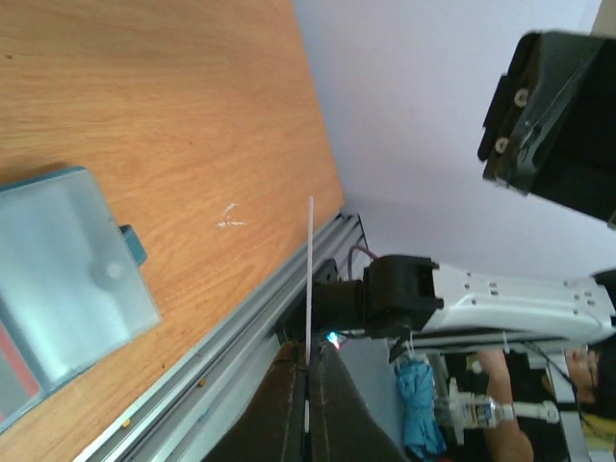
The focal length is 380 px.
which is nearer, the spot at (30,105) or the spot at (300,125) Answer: the spot at (30,105)
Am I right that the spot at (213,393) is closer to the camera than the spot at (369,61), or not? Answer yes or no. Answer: yes
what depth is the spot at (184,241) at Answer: roughly 30.1 cm
